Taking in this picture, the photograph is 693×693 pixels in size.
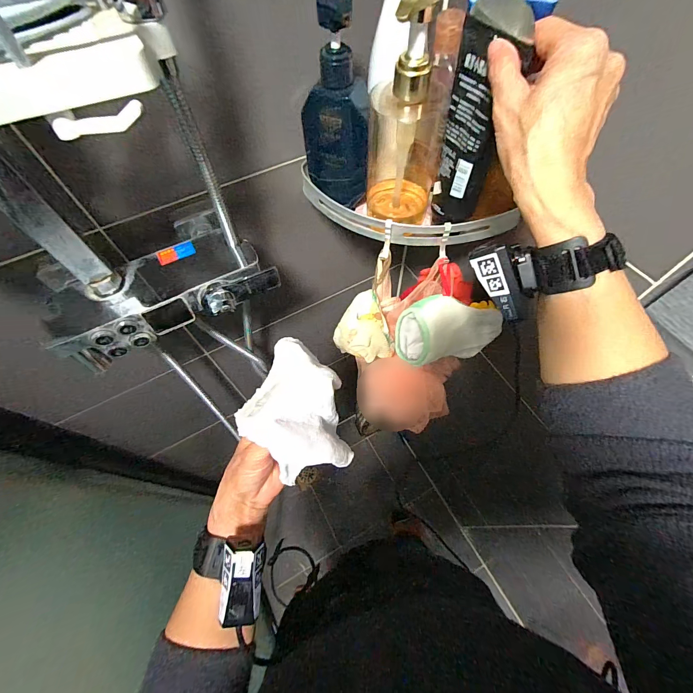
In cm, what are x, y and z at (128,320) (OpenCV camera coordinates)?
(-23.4, -2.8, 35.1)

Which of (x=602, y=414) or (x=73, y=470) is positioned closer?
(x=602, y=414)

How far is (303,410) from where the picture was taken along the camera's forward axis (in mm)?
336

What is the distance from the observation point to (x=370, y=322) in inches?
18.26

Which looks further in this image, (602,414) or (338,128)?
(338,128)

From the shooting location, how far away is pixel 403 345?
0.48 meters

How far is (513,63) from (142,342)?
16.95 inches

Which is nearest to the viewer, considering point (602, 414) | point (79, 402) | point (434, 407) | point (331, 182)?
point (602, 414)

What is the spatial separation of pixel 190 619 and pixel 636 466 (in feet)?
1.25

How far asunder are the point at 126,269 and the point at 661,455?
0.51 meters

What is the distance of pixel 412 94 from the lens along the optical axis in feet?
0.94

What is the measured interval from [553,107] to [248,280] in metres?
0.31

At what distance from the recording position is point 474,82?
0.28m

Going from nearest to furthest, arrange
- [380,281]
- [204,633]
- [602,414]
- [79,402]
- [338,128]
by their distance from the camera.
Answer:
[602,414] → [204,633] → [338,128] → [380,281] → [79,402]

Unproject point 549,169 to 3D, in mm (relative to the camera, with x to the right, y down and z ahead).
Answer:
(137, -119, 220)

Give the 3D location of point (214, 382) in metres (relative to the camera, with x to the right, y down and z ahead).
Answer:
(-0.287, 0.079, 0.715)

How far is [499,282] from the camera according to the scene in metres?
0.27

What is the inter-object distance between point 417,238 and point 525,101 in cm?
18.2

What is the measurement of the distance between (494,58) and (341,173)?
7.28 inches

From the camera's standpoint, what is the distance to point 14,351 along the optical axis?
19.40 inches

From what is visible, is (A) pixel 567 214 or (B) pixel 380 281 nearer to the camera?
(A) pixel 567 214

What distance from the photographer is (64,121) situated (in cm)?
19.1

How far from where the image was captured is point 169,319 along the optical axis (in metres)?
0.38
